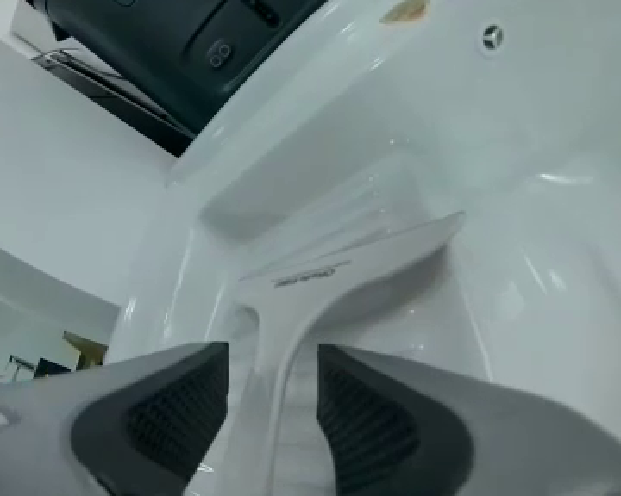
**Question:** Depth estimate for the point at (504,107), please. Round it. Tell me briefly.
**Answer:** 13 cm or so.

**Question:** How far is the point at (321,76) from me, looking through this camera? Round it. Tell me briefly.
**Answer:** It's 18 cm away.

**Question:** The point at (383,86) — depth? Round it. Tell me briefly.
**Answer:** Around 15 cm.

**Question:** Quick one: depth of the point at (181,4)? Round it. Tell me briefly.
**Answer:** I'd say 29 cm.

